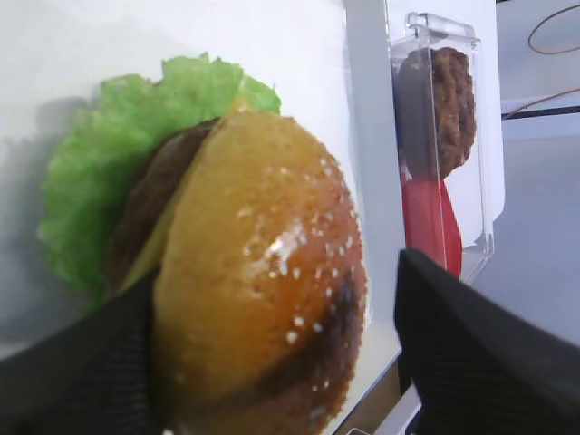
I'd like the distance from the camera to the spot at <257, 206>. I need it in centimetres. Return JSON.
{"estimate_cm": 9.4}
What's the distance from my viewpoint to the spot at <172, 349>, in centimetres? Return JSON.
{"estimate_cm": 8.8}
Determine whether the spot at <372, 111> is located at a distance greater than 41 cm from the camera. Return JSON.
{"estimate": false}
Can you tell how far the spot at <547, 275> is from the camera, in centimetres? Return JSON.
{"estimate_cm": 155.2}
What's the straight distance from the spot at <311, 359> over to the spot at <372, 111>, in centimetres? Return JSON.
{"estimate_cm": 21.5}
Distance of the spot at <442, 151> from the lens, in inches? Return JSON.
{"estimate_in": 10.8}
